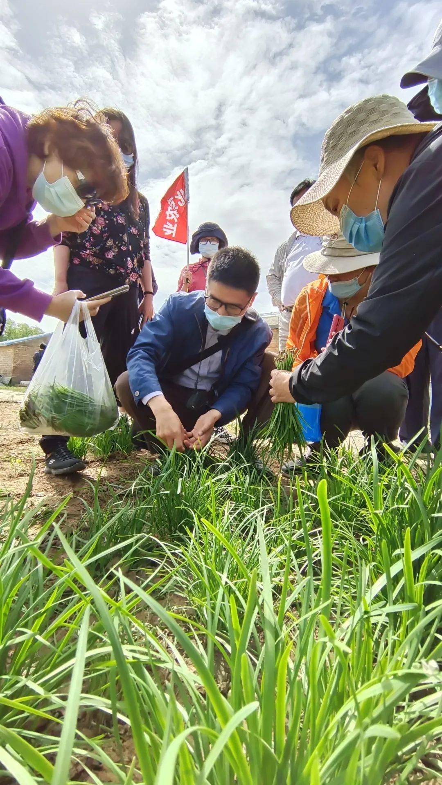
Between the white face mask located at (57, 195) and the woven straw hat located at (343, 150), how far is it?
(A) 32.1 centimeters (B) 16.2 centimeters (C) 63.5 centimeters

C

Could you estimate how far the woven straw hat located at (343, 150) is from the camera?
(A) 44.8 centimeters (B) 85.8 centimeters (C) 164.2 centimeters (D) 314.3 centimeters

B

